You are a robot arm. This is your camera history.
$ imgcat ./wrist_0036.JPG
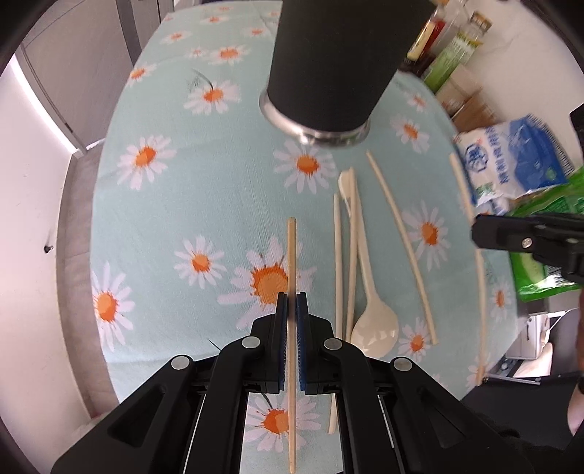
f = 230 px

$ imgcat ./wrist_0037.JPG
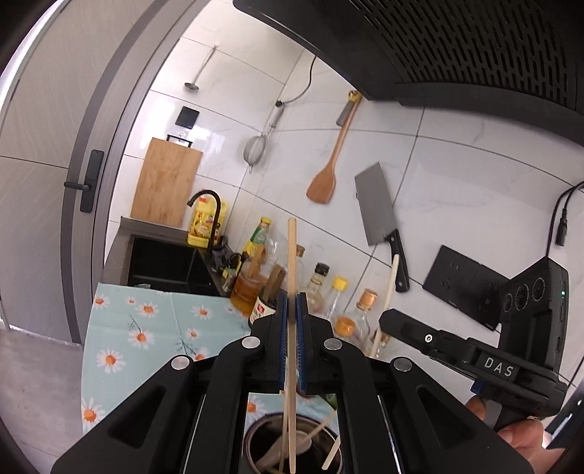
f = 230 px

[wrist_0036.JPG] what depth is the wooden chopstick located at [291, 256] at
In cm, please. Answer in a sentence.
Looking through the camera, the wooden chopstick located at [291, 256] is about 13.5 centimeters away.
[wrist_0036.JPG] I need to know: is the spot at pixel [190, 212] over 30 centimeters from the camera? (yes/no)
no
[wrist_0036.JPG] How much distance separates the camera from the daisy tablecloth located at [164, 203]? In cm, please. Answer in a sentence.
Relative to the camera, the daisy tablecloth located at [164, 203] sits at a depth of 15.4 centimeters.
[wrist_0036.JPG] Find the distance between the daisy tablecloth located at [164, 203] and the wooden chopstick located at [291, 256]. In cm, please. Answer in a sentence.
Between the daisy tablecloth located at [164, 203] and the wooden chopstick located at [291, 256], the distance is 10.8 centimeters.
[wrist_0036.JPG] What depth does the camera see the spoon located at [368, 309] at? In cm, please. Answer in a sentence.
From the lens, the spoon located at [368, 309] is about 14.8 centimeters away.
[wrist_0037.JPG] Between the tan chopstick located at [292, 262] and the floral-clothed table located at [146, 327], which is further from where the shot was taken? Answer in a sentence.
Measured from the camera, the farther of the floral-clothed table located at [146, 327] and the tan chopstick located at [292, 262] is the floral-clothed table.
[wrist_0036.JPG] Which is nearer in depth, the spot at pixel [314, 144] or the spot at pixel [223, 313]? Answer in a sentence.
Of the two, the spot at pixel [314, 144] and the spot at pixel [223, 313], the one nearest the camera is the spot at pixel [223, 313].
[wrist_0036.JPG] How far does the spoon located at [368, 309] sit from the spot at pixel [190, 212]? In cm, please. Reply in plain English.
Straight-line distance, the spot at pixel [190, 212] to the spoon located at [368, 309]: 14.8 centimeters.
